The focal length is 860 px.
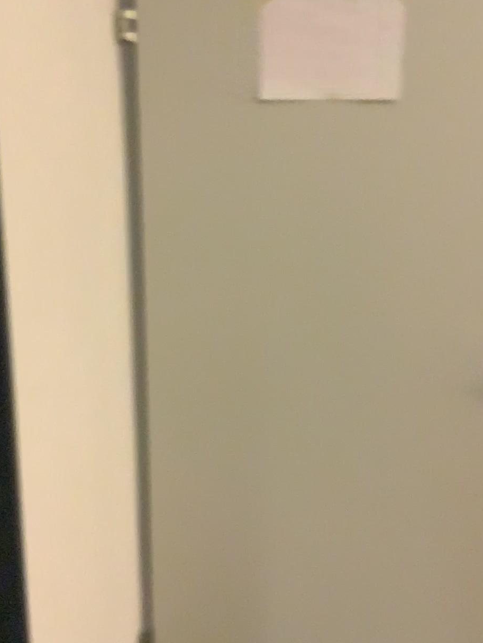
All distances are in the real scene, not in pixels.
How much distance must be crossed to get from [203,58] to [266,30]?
0.49 ft

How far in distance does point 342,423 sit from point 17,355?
84 centimetres

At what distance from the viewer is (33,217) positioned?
151 cm

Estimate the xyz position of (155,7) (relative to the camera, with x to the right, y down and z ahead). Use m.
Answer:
(-0.18, -0.68, 1.82)

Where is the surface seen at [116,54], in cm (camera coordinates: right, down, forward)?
(-28, -59, 187)

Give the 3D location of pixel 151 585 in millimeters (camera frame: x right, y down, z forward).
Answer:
(-227, 668, 2184)

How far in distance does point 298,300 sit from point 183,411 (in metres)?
0.39

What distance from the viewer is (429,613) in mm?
2099

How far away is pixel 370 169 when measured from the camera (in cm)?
185

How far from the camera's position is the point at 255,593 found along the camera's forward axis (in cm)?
215

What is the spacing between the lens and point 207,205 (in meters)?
1.91

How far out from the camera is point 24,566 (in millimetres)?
1533

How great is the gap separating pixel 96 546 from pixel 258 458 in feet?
1.39

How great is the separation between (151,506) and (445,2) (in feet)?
4.39

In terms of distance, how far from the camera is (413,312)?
6.30 ft

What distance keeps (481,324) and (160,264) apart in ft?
2.41

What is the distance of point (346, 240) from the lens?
1896mm

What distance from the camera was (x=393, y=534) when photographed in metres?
2.06
